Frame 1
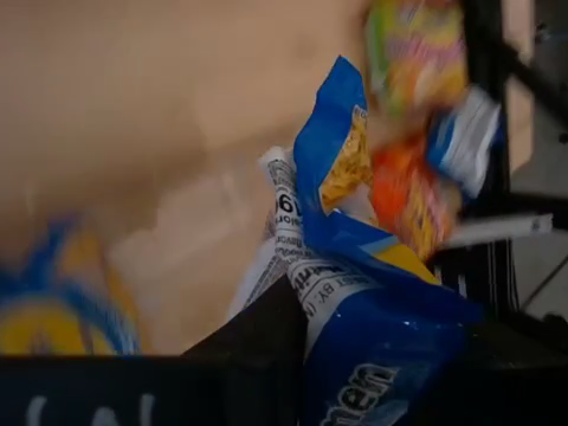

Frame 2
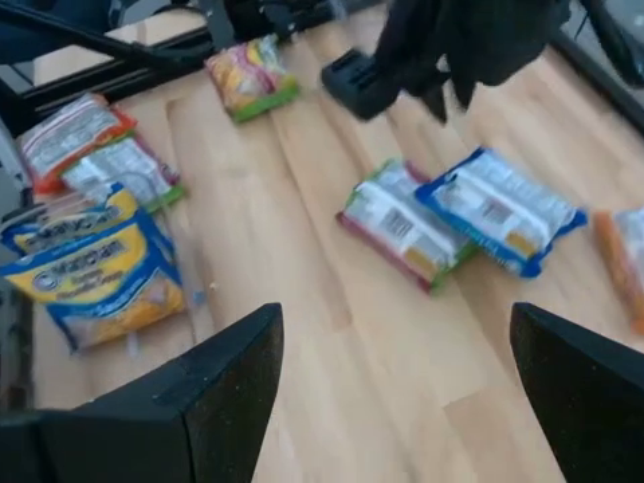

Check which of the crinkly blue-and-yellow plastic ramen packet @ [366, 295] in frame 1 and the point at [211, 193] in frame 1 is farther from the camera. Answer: point at [211, 193] in frame 1
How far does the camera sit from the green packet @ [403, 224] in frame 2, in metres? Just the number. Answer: 0.443
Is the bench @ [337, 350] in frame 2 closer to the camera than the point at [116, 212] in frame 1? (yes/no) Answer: No.
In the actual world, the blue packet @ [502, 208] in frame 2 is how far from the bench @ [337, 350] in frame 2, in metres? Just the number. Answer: 0.215
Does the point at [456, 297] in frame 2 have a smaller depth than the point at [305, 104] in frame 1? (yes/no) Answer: No.
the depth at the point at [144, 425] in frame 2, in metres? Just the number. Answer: 0.051
